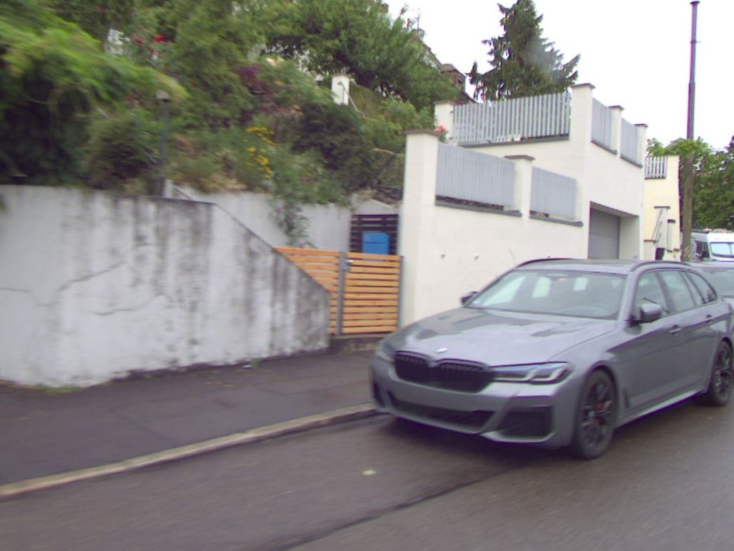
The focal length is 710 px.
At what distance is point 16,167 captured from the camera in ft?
23.3

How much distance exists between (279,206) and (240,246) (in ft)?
7.03

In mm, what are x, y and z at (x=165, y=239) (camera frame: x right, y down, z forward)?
(-2213, -371, 7506)

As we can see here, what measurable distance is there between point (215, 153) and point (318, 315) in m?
2.73

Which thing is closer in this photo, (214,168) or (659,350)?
(659,350)

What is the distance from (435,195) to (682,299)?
4120 mm

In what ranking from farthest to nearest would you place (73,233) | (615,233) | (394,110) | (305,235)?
(615,233), (394,110), (305,235), (73,233)

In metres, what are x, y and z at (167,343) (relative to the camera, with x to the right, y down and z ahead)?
(-2.19, 0.72, 7.57)

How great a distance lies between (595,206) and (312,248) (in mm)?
8968

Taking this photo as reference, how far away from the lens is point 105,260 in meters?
6.99

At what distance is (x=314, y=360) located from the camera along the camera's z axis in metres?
8.73

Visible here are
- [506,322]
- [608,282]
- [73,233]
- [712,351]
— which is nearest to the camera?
[506,322]

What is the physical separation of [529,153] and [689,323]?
6.25 m

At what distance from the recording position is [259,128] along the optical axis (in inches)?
504

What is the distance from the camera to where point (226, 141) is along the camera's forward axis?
1017cm

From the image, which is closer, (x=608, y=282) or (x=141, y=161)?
(x=608, y=282)

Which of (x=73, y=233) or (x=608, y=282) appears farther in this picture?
(x=608, y=282)

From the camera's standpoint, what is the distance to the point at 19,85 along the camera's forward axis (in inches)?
244

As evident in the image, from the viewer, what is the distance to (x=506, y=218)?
12504mm

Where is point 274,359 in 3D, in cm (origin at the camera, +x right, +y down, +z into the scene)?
(-114, 99, 863)

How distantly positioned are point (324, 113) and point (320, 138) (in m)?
0.48

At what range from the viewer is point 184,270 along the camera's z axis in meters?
7.69

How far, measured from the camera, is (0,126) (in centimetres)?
662
